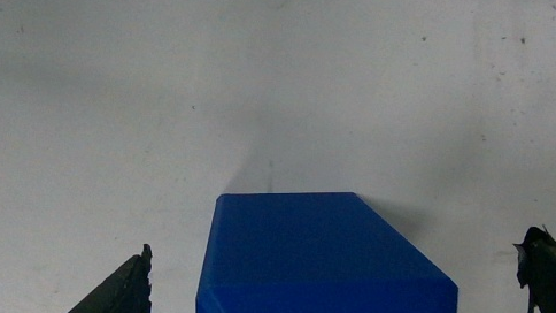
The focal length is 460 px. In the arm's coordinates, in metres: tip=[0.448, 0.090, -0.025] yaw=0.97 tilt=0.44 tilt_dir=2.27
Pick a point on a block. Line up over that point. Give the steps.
Block: at (321, 300)
Where the gripper would land: (316, 257)
Gap right in the image ≈ -0.004 m
Gap up in the image ≈ 0.001 m
Image right, in the arm's axes = (cos(yaw), sin(yaw)) = (cos(0.97), sin(0.97)) = (0.565, 0.825)
Image up, in the arm's axes = (-sin(yaw), cos(yaw)) = (-0.825, 0.565)
Move = gap right × image right + gap up × image up = -0.004 × (0.565, 0.825) + 0.001 × (-0.825, 0.565) = (-0.003, -0.003) m
Target = tip + move = (0.448, 0.090) + (-0.003, -0.003) = (0.445, 0.087) m
Length of the move = √((-0.003)² + (-0.003)²) = 0.004 m
Already lined up (within 0.02 m)? 0.004 < 0.02, so yes
